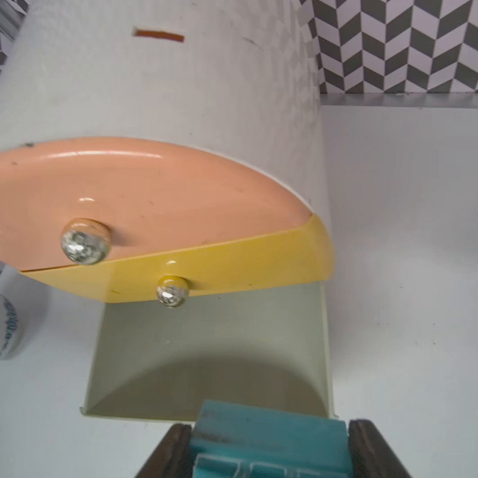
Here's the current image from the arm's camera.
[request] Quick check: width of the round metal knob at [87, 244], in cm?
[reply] Probably around 2.2 cm.
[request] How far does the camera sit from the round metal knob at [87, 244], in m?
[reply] Somewhere near 0.139 m.
